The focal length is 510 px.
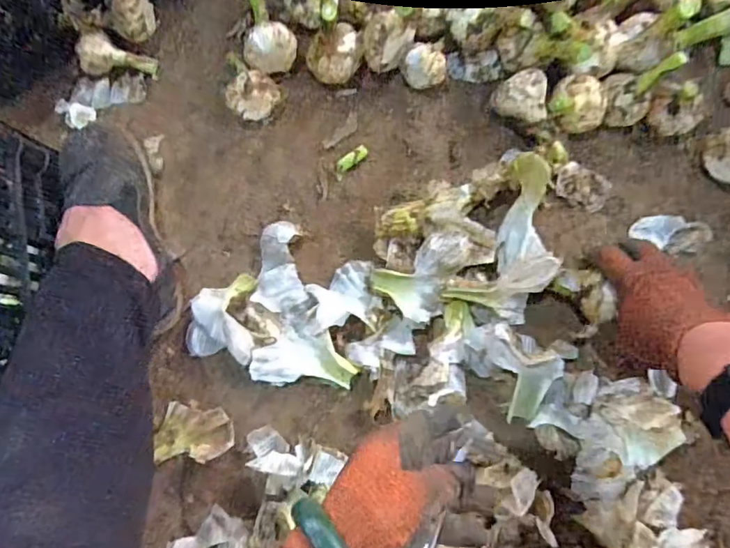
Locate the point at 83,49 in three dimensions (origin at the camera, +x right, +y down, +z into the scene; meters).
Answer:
(-0.298, -0.237, 0.545)

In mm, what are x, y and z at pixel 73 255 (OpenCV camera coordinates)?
(-249, -16, 439)

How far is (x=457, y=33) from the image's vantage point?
0.501 metres

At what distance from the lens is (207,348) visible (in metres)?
0.544

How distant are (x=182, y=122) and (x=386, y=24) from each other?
0.244 m

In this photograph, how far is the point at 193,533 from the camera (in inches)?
20.86

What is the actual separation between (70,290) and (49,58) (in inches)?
11.79

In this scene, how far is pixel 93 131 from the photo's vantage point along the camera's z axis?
1.754ft

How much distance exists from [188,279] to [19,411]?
208 mm

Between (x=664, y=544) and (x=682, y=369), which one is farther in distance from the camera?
(x=664, y=544)

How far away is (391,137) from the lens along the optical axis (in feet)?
1.748

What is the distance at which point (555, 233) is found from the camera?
0.508m

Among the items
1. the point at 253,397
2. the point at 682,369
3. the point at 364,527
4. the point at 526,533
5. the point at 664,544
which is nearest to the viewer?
the point at 364,527

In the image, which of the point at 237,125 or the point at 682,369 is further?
the point at 237,125

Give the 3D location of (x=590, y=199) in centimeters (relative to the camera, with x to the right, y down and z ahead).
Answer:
(22.4, -7.5, 51.2)

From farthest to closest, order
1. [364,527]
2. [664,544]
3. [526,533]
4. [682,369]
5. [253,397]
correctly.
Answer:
1. [253,397]
2. [526,533]
3. [664,544]
4. [682,369]
5. [364,527]

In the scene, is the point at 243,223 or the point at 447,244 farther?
the point at 243,223

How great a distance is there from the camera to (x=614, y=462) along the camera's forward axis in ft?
1.512

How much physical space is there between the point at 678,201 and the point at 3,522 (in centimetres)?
62.5

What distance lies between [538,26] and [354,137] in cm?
20.1

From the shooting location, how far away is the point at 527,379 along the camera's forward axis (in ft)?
1.602

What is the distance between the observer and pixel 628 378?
49.5cm

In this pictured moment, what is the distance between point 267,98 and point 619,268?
0.365 metres
